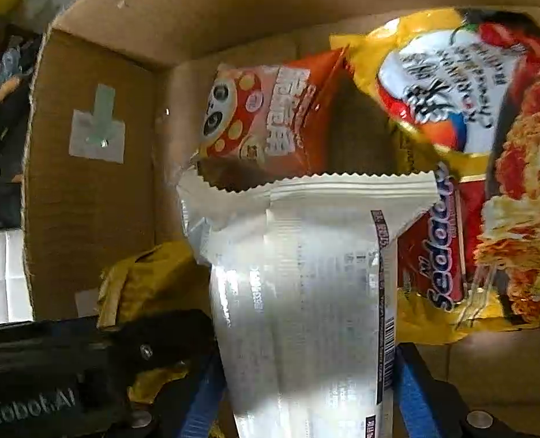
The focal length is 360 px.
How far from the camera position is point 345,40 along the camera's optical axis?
164mm

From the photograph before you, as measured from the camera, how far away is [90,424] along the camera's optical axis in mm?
61

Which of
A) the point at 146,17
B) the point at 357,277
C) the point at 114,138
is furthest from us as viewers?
the point at 114,138

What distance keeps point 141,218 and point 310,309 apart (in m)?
0.171

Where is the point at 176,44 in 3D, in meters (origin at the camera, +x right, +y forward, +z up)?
(-0.063, 0.209, 0.116)

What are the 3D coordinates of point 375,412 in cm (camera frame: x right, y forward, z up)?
(3.3, 9.7, -6.1)

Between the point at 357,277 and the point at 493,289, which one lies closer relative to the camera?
the point at 357,277

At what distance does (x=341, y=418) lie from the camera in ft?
0.321

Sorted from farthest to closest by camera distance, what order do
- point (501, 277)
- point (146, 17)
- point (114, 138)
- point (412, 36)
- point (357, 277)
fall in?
point (114, 138) → point (146, 17) → point (412, 36) → point (501, 277) → point (357, 277)

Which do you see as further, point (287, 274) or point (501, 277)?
point (501, 277)

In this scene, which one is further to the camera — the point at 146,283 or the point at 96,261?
the point at 96,261

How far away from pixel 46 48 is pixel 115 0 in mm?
51

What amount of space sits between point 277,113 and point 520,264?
126 mm

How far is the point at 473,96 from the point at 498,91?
1.2 cm

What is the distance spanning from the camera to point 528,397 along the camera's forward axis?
0.140 m

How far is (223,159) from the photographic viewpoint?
0.174m

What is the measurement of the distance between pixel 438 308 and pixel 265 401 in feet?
0.284

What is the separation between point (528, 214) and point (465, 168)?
33mm

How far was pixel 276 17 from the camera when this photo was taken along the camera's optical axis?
0.186m

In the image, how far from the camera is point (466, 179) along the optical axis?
125 mm

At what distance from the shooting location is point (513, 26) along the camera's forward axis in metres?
0.123

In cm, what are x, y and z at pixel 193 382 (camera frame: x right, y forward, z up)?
(-2.2, 9.0, -4.4)

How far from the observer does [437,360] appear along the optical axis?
0.165m
